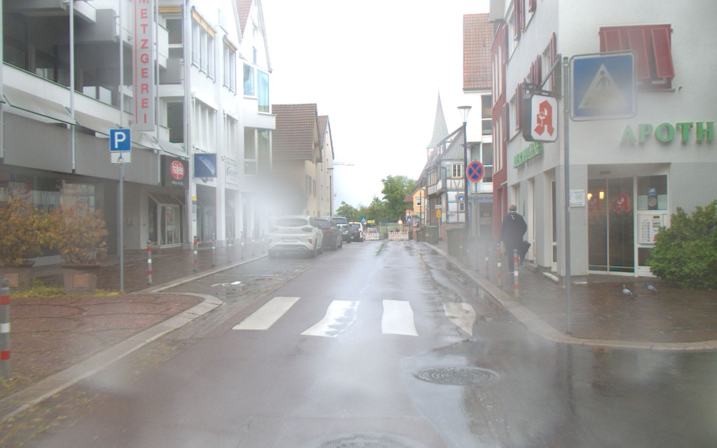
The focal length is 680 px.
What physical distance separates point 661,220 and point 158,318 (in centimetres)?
1040

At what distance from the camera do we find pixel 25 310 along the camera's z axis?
419 inches

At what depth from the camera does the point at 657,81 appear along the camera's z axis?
14.1 m

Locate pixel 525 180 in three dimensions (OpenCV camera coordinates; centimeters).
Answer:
(489, -122, 1976)

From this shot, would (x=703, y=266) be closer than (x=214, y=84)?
Yes

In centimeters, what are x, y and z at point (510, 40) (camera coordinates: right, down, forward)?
(200, -229, 885)

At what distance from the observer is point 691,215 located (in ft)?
44.5

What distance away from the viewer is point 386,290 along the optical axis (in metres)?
13.9

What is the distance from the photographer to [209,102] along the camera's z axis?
31878 millimetres

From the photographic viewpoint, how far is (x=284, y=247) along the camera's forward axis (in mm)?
24536

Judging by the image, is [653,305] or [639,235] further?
[639,235]

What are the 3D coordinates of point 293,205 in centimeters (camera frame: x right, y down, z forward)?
(-456, -126, 4719)

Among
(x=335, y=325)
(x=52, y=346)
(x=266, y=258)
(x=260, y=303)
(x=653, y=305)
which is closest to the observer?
(x=52, y=346)

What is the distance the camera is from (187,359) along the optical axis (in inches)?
287

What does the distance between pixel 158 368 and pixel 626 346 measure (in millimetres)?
5251

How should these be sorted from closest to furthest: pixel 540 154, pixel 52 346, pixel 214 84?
1. pixel 52 346
2. pixel 540 154
3. pixel 214 84

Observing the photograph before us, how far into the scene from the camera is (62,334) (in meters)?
8.58

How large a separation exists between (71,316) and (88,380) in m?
4.13

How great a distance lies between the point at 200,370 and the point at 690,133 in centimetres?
1141

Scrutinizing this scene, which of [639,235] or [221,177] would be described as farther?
[221,177]

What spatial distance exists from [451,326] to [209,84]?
25.7m

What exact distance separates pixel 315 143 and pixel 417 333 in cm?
5455

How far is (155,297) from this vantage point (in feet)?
40.9
